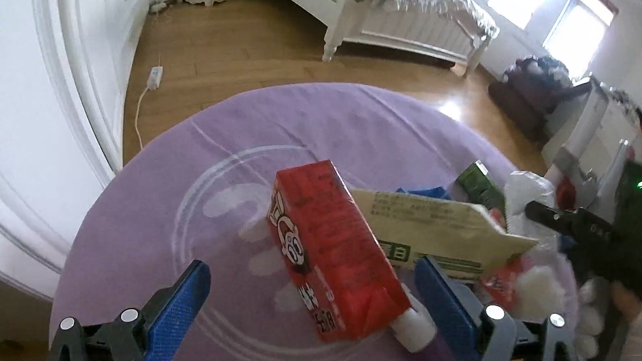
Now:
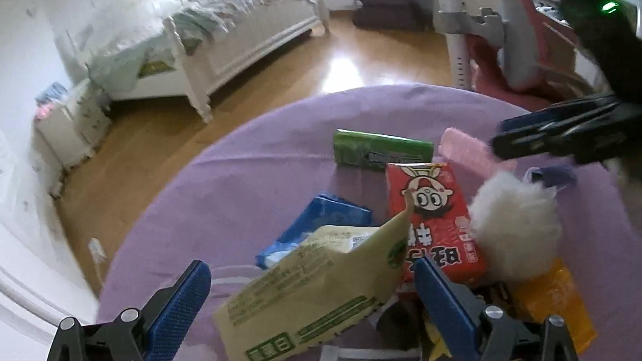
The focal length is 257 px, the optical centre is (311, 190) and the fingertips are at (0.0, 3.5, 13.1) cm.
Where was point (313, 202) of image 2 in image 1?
[439, 189]
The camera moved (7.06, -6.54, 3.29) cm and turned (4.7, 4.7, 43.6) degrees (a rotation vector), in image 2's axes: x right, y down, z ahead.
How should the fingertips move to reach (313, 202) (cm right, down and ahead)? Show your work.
Match in image 1: (439, 189)
Lens distortion: too large to triangulate
Estimated depth ≈ 18.5 cm
Right of the camera = (x − centre x) × depth / focal length = (313 − 311) × 18.5 / 257 = 0.1 cm
Down from the camera = (y − centre y) × depth / focal length = (202 − 190) × 18.5 / 257 = 0.9 cm
From the fingertips = (right, down, depth) − fingertips = (0.1, 0.9, 18.5) − (0.0, 3.5, 13.1) = (0.1, -2.6, 5.4) cm
Would the fingertips close on that exact spot? no
